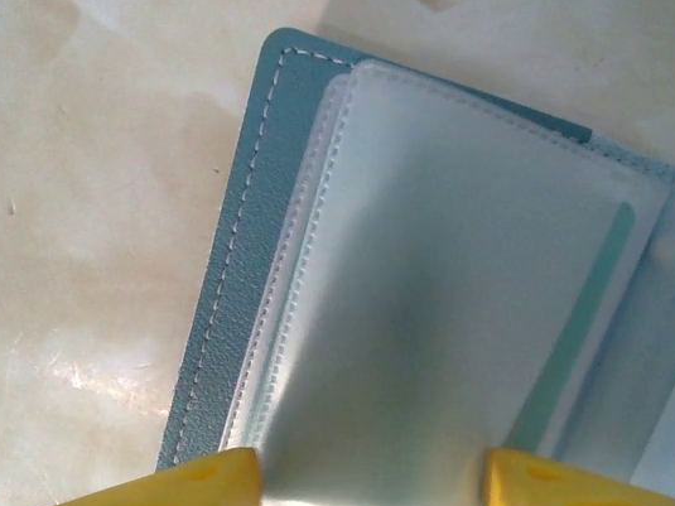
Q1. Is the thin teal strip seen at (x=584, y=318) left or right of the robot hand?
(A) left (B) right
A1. (B)

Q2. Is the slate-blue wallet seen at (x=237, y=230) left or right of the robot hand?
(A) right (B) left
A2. (B)

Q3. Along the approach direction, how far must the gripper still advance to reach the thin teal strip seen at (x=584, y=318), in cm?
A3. 0.8 centimetres.

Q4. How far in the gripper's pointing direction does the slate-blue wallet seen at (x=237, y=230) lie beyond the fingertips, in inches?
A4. 0.6 inches.

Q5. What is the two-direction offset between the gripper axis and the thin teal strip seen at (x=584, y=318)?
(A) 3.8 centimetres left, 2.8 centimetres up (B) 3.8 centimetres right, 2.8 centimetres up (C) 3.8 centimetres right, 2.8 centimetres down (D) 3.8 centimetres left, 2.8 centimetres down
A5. (B)

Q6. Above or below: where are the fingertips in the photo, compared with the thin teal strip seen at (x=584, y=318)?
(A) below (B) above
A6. (A)

